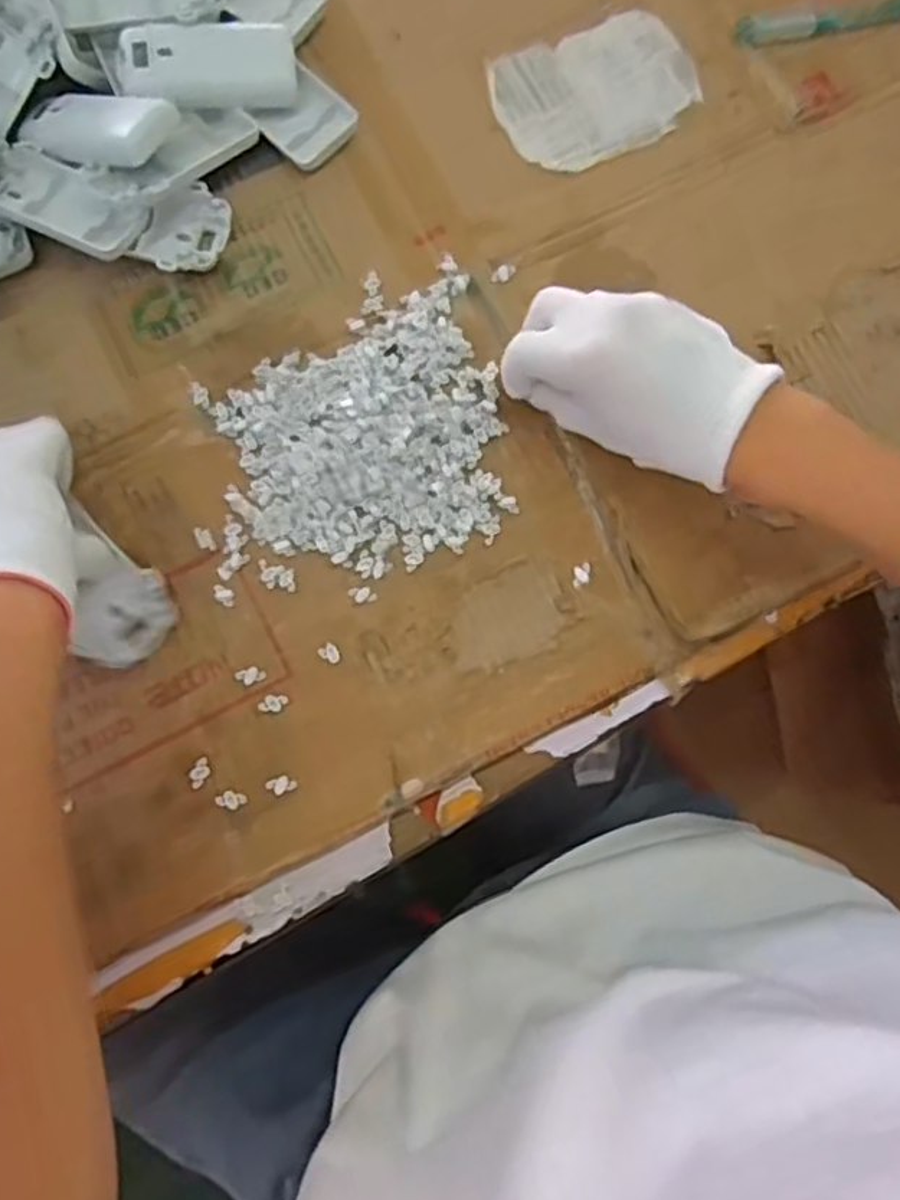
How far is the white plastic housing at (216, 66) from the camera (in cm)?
48.7
